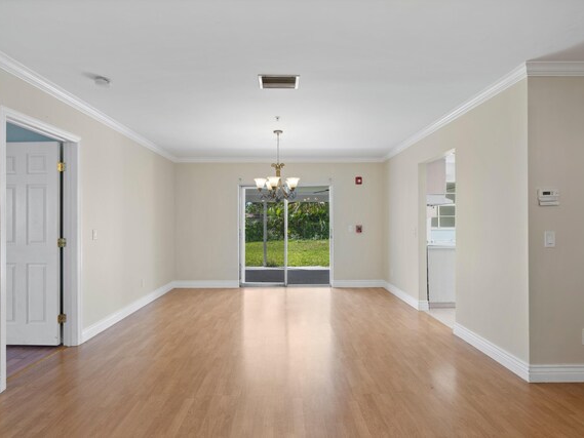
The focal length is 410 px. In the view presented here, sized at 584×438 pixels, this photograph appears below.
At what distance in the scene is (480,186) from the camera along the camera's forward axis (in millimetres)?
4251

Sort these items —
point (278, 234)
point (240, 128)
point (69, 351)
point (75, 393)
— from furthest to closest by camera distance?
point (278, 234)
point (240, 128)
point (69, 351)
point (75, 393)

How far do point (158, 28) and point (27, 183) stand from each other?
262 centimetres

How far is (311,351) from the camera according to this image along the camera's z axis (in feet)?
13.5

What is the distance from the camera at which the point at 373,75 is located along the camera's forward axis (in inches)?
141

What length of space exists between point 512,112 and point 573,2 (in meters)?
1.30

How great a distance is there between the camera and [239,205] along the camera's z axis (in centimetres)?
817

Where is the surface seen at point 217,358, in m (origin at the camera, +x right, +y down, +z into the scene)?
(-0.72, 1.34, 3.91)

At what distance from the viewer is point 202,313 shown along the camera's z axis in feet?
19.2

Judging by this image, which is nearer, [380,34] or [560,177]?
[380,34]

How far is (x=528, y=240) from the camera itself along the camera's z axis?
3436 mm

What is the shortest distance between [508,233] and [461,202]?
102 cm

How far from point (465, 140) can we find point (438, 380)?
263 cm

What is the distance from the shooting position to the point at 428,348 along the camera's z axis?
4274 millimetres

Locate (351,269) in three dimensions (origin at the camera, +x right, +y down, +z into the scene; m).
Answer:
(1.18, 1.00, 8.14)

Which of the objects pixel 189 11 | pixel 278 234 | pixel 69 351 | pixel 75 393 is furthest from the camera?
pixel 278 234

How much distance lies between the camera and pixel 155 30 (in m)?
2.71

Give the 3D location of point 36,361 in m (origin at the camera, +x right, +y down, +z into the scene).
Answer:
(-2.43, 1.36, 3.85)

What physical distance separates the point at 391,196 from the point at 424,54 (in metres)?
4.60

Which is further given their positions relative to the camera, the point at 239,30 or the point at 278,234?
the point at 278,234

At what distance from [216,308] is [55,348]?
2366mm

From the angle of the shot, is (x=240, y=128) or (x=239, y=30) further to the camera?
(x=240, y=128)

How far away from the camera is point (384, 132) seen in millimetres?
5930
